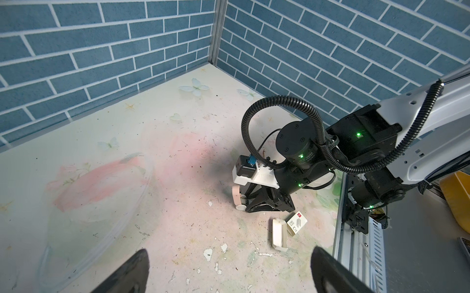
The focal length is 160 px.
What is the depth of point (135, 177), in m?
0.38
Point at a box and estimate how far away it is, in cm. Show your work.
Position in the image: (297, 221)
Edges: (288, 231), (303, 215)
Span in pixels = √((303 - 288)² + (231 - 215)²) = 22 px
Real span ≈ 5.7 cm
Depth = focal length × real span / span in pixels = 160 × 5.7 / 22 = 41.5 cm
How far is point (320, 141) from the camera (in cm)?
22.4
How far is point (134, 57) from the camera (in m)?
0.50
